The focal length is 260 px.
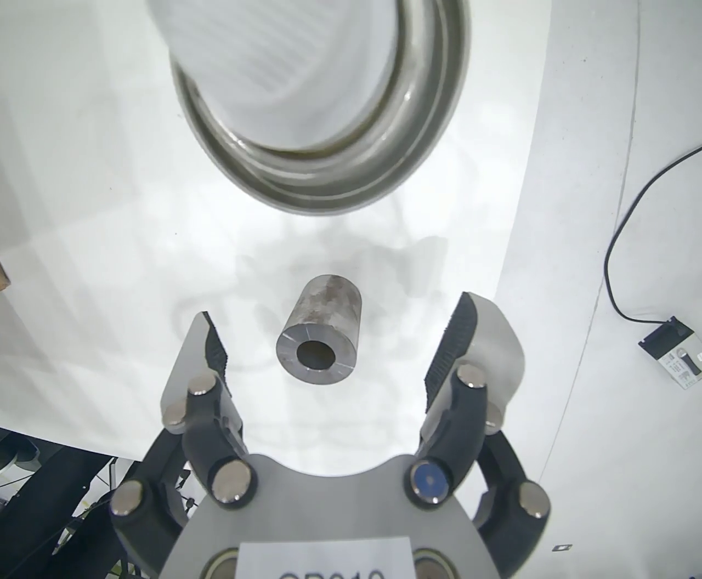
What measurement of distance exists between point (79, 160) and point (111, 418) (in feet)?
0.93

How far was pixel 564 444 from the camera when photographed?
1.03m

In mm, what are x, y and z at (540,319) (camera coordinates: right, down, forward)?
(629, 91, 791)

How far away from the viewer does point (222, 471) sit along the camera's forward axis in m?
0.06

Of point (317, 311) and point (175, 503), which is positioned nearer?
point (175, 503)

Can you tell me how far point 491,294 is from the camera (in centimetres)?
14.6

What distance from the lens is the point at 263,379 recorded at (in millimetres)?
216

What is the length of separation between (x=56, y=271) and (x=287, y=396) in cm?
20.1

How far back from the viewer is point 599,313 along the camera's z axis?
29.77 inches

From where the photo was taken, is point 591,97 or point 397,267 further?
point 591,97

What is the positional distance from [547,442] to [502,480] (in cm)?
138.6

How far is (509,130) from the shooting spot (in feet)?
0.36

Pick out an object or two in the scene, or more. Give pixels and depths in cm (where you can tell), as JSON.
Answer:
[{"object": "short steel sleeve", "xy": [328, 329], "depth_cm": 11.5}, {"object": "round steel-rimmed vessel", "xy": [340, 181]}]

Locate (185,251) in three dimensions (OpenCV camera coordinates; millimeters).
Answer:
(-95, -24, 166)

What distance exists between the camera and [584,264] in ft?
2.28

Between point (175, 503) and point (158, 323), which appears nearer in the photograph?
point (175, 503)

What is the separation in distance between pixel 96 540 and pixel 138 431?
0.81 m

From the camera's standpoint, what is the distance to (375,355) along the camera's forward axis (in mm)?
184
